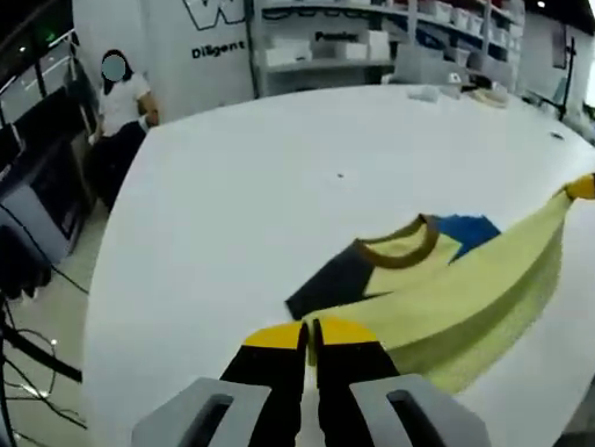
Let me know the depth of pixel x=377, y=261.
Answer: Approximately 30.2 centimetres.
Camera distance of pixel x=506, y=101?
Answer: Around 81.1 centimetres.
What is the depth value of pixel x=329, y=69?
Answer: Close to 224.7 centimetres.
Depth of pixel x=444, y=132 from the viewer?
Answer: Depth: 57.7 centimetres.
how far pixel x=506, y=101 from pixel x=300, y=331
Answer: approx 145.2 centimetres
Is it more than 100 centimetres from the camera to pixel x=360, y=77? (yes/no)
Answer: yes
